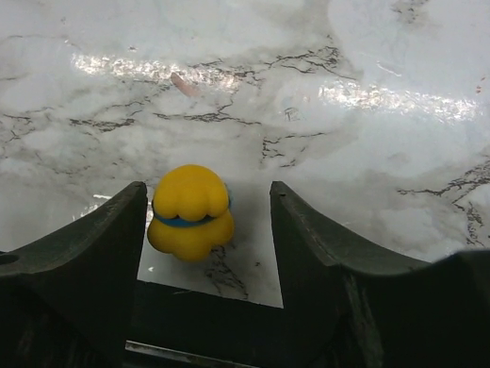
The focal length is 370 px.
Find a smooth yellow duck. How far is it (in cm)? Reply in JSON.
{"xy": [192, 222], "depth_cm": 11.8}
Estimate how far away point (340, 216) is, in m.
0.163
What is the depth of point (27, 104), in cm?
17.4
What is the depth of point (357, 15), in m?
0.163
